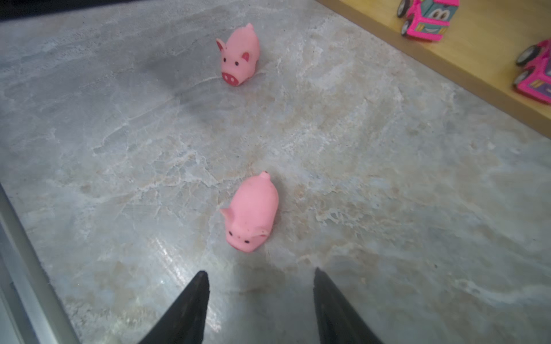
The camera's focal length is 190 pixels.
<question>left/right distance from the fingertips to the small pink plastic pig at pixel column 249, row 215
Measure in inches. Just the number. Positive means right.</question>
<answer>-0.2</answer>
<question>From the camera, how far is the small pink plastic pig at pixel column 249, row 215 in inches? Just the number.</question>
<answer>4.6</answer>
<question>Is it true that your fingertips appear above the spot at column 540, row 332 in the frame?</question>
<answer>yes</answer>
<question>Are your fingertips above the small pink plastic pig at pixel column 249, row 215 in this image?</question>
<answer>no</answer>
